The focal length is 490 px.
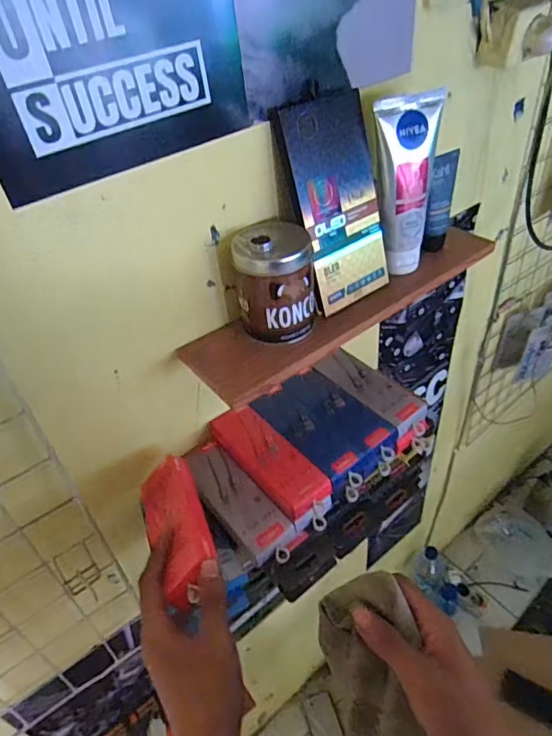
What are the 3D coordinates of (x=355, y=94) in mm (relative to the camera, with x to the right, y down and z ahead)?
(75, -258, 465)

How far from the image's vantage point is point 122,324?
0.447 metres

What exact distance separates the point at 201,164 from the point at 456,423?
897mm

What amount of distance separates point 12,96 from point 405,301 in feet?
1.270

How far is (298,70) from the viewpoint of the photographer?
0.426 metres

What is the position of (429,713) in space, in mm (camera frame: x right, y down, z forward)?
(104, 234, 333)

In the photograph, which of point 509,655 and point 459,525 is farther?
point 459,525

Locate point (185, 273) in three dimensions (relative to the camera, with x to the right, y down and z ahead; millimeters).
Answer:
(-85, -89, 465)

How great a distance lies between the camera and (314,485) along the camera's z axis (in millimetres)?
509

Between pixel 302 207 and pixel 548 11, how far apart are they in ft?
1.219

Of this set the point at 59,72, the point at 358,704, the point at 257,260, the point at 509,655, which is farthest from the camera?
the point at 509,655

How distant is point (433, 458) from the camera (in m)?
1.141

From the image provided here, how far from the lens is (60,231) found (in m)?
0.375

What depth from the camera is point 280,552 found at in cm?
49.5

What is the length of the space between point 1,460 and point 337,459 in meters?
0.317

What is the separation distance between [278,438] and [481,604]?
121.7 cm

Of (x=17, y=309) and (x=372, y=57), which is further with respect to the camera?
(x=372, y=57)

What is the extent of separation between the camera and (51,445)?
1.434 ft

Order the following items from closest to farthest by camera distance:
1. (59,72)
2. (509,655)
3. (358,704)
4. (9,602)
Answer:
1. (59,72)
2. (358,704)
3. (9,602)
4. (509,655)

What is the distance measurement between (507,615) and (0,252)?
1.600m

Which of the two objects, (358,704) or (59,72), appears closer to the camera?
(59,72)

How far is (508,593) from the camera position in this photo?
59.04 inches

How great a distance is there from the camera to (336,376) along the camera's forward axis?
2.036ft
